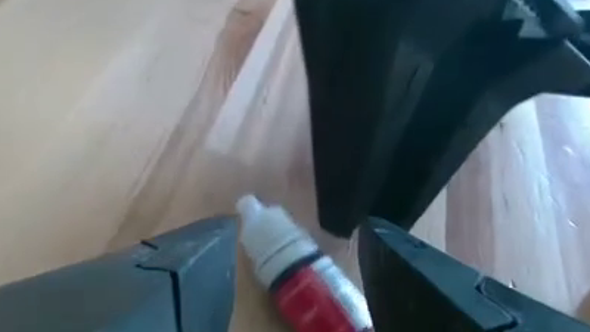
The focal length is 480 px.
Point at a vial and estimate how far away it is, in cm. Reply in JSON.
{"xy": [316, 297], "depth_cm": 11.7}
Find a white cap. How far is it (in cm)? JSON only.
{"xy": [276, 242], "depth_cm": 12.7}
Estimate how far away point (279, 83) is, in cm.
19.0
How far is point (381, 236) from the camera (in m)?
0.092
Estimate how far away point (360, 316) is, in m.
0.116
